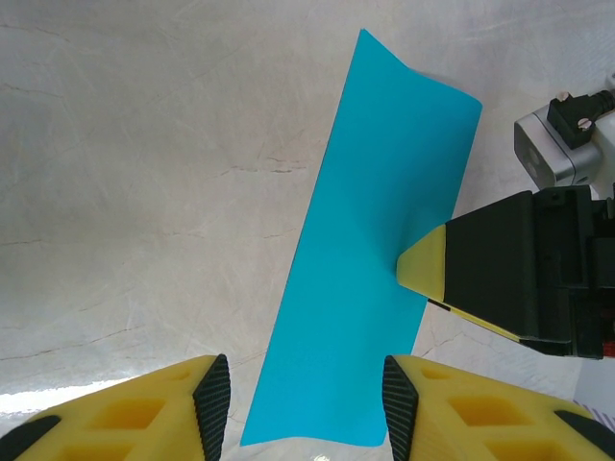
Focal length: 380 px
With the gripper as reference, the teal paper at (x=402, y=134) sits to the right.
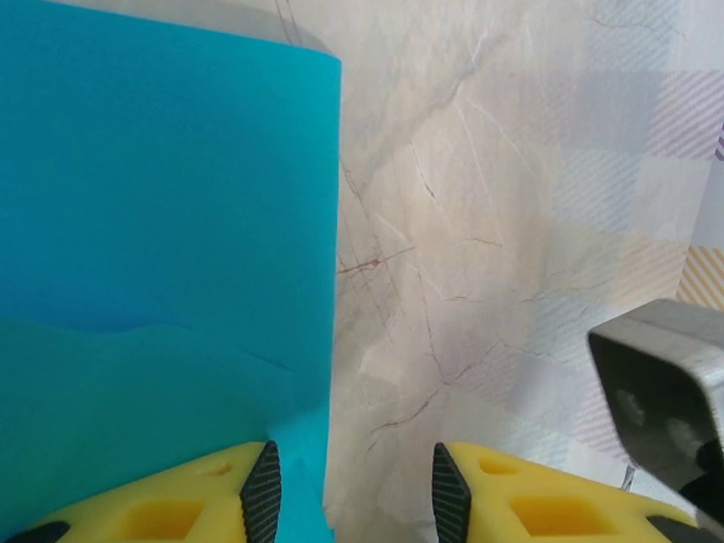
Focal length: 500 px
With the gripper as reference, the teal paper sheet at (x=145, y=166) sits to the left.
